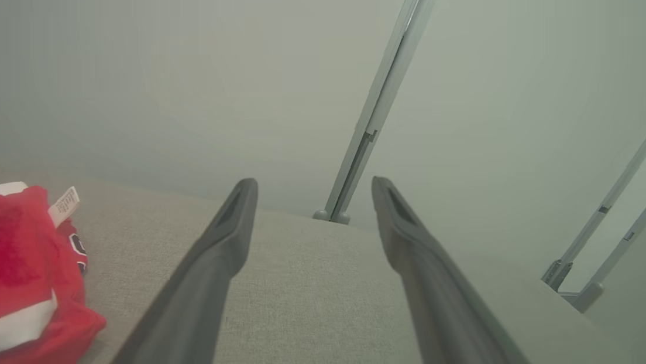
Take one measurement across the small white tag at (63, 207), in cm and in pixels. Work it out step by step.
Physical size ≈ 3.1 cm
Endpoints: (51, 219), (77, 194)
Apparent size = √((77 - 51)² + (219 - 194)²) = 36 px
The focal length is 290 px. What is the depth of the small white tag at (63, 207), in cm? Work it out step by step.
Distance = focal length · physical size / apparent size = 290 · 3.1 / 36 = 25.0 cm
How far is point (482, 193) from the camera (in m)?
0.899
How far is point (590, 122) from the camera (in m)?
0.875
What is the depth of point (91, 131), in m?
0.599
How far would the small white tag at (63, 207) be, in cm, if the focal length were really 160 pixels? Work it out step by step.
Distance = focal length · physical size / apparent size = 160 · 3.1 / 36 = 13.8 cm
